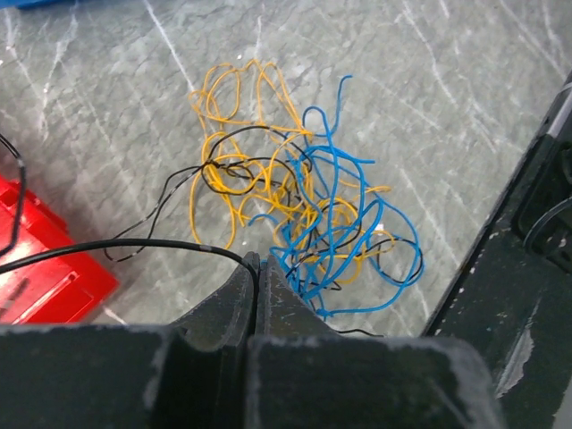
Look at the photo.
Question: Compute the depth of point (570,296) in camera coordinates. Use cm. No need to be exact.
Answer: It's about 33 cm away.

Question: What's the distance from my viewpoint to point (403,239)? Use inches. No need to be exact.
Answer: The depth is 12 in.

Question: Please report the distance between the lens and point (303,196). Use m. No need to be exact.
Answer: 0.30 m from the camera.

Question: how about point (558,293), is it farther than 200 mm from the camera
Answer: Yes

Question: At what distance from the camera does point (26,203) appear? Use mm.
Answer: The depth is 181 mm.

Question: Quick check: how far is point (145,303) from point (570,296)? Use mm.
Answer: The distance is about 347 mm.

